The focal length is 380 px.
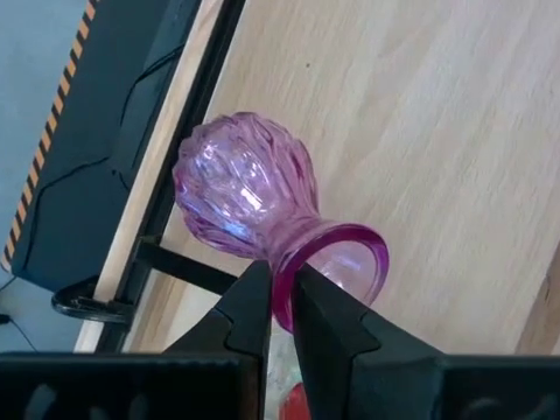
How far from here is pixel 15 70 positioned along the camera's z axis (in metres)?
1.189

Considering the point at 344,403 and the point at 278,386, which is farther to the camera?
the point at 278,386

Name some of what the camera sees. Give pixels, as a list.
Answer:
- bulb (245, 180)

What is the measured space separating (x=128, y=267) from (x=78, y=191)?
0.983 metres

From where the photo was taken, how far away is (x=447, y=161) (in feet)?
0.661

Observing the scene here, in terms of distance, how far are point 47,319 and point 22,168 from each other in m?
0.515

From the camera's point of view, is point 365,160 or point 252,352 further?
point 365,160

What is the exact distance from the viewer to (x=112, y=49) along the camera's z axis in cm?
115.1

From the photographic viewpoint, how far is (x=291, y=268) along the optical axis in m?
0.101

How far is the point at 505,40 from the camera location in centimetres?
20.0

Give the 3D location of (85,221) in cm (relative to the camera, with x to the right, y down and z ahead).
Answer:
(-62.8, 3.6, 117.1)

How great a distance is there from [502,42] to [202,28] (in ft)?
0.818

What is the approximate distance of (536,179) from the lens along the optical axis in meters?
0.201

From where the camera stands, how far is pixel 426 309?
0.665 feet

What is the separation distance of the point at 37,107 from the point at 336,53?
132.1 cm

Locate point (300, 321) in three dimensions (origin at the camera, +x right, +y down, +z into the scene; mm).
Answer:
(5, 26, 87)

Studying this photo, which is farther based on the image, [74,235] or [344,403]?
[74,235]

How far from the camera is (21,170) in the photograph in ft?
3.928
